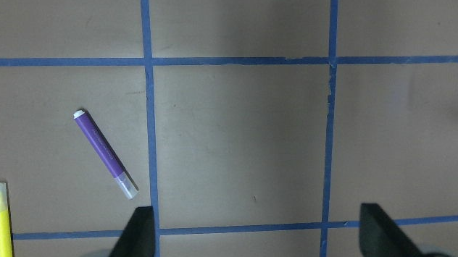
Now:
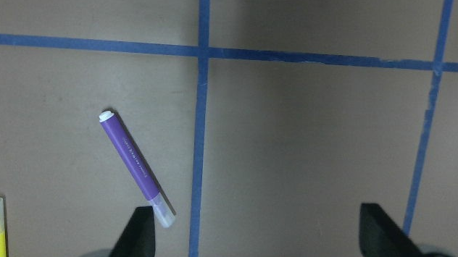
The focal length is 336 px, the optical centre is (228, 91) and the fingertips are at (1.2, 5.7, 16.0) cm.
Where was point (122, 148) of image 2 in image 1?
[92, 138]
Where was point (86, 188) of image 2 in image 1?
[67, 172]
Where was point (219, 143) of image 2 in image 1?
[167, 131]
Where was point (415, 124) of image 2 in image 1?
[322, 107]
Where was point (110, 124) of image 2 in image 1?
[82, 120]
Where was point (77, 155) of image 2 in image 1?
[59, 146]
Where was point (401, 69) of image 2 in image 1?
[304, 64]
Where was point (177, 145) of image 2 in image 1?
[134, 134]
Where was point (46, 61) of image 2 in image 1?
[32, 76]
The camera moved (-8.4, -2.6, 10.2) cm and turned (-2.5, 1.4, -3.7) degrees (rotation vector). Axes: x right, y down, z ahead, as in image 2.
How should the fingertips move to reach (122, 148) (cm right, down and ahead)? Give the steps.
Same point in image 1: (92, 138)
Lens distortion: small
With the camera's turn undone = (92, 138) rotated by (2.5, -1.4, 3.7) degrees = (81, 114)
Disparity in x = 81 - 122 = -41 px
Pixels from centre = 81 - 228 = -147 px
Depth = (focal length * move right - pixels from centre * move ahead) / disparity = (336 * (-8.4) - (-147) * 10.2) / (-41) = (-2822.4 - (-1499.4)) / (-41) = -1323 / (-41) = 32.3 cm
Right of the camera = (x - centre x) * depth / focal length = (122 - 228) * 32.3 / 336 = -10.2 cm
Down from the camera = (y - centre y) * depth / focal length = (148 - 91) * 32.3 / 336 = 5.5 cm
From the fingertips = (right, down, depth) - fingertips = (-10.2, 5.5, 32.3) - (1.2, 5.7, 16.0) = (-11.4, -0.2, 16.3) cm
Between the fingers? no
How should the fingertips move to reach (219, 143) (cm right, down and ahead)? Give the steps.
Same point in image 1: (167, 131)
Lens distortion: small
With the camera's turn undone = (167, 131) rotated by (2.5, -1.4, 3.7) degrees = (157, 112)
Disparity in x = 157 - 219 = -62 px
Pixels from centre = 157 - 228 = -71 px
Depth = (focal length * move right - pixels from centre * move ahead) / disparity = (336 * (-8.4) - (-71) * 10.2) / (-62) = (-2822.4 - (-724.2)) / (-62) = -2098.2 / (-62) = 33.8 cm
Right of the camera = (x - centre x) * depth / focal length = (219 - 228) * 33.8 / 336 = -0.9 cm
Down from the camera = (y - centre y) * depth / focal length = (143 - 91) * 33.8 / 336 = 5.2 cm
From the fingertips = (right, down, depth) - fingertips = (-0.9, 5.2, 33.8) - (1.2, 5.7, 16.0) = (-2.1, -0.5, 17.8) cm
Between the fingers? no
